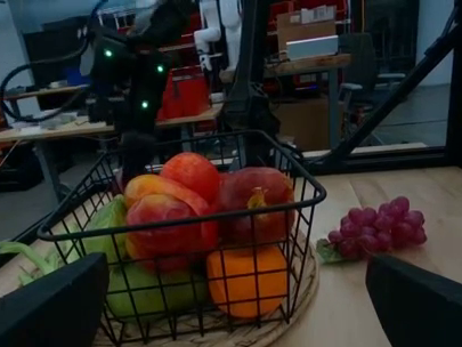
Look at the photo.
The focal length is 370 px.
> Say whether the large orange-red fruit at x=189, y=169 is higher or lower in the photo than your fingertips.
higher
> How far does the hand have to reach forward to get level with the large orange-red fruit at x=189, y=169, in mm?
278mm
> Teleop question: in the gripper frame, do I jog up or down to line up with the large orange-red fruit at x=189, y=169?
down
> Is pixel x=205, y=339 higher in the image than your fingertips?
no
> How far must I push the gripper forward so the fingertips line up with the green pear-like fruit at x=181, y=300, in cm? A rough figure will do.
19cm
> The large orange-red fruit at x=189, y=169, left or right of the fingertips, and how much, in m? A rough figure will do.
left: 0.03m
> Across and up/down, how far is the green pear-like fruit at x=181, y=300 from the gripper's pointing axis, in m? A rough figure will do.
left: 0.04m / down: 0.14m
